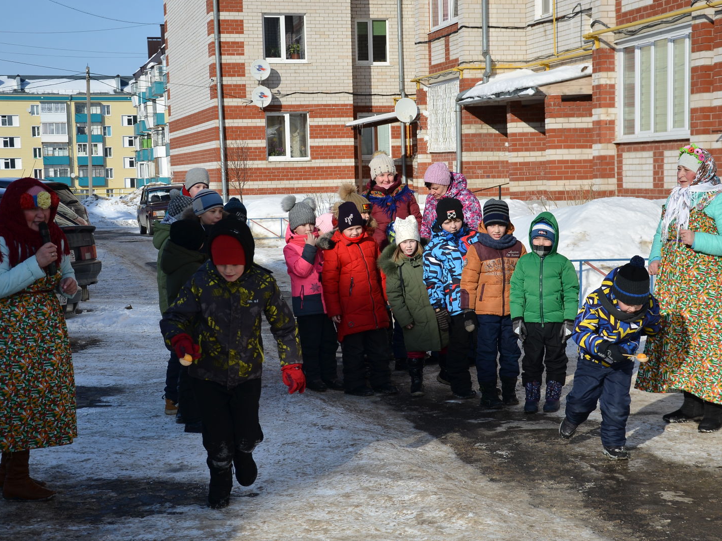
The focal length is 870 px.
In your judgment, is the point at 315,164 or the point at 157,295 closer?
the point at 157,295

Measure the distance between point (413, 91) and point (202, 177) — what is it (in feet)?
83.1

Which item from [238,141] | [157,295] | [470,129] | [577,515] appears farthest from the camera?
[238,141]

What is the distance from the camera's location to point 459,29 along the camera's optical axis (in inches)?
930

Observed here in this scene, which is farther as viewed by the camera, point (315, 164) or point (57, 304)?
point (315, 164)

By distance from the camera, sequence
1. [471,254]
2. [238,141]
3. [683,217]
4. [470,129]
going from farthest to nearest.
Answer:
[238,141] → [470,129] → [471,254] → [683,217]

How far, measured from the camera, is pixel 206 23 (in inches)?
1215

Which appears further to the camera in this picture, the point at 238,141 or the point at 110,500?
the point at 238,141

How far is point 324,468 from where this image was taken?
5.52 meters

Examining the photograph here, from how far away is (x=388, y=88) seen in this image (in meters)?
32.2

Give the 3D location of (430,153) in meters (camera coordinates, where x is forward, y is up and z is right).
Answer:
(26.32, 3.55, 2.09)

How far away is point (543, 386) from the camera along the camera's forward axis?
799 cm

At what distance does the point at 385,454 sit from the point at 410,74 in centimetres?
2755

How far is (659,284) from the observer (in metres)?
6.38

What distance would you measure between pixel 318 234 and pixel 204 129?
84.1ft

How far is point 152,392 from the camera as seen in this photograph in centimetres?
784

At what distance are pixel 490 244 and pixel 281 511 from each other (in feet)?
10.5

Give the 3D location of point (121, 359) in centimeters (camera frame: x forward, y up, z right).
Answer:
(934, -95, -255)

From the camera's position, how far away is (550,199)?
21.2m

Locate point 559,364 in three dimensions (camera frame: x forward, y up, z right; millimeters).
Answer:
(6921, -748, 1581)

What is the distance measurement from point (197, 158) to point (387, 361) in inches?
1066

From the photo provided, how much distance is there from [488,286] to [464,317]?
0.33 metres

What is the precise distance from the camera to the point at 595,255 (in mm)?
12669
